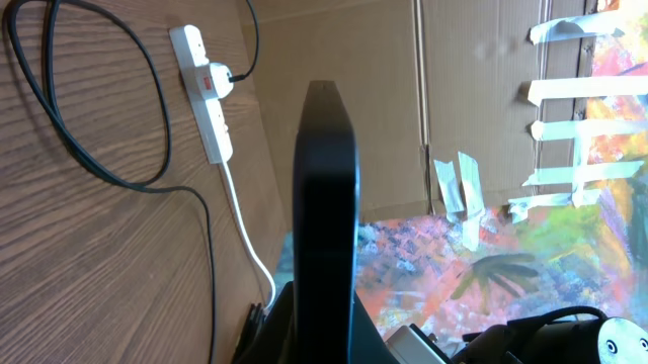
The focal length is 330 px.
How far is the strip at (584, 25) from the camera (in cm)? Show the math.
True size ≈ 21.1 cm
Endpoints: (530, 32), (621, 22)
Size in the image = sqrt((621 - 530)^2 + (32 - 22)^2) = 92 px
Distance = focal length * true size / size in the image = 330 * 21.1 / 92 = 75.7 cm
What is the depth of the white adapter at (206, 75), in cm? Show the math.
True size ≈ 20.4 cm
Endpoints: (191, 26), (231, 155)
Size in the image = sqrt((231 - 191)^2 + (155 - 26)^2) = 135 px
Distance = focal length * true size / size in the image = 330 * 20.4 / 135 = 49.9 cm
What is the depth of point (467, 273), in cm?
106.4
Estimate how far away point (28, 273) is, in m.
0.223
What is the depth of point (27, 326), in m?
0.218
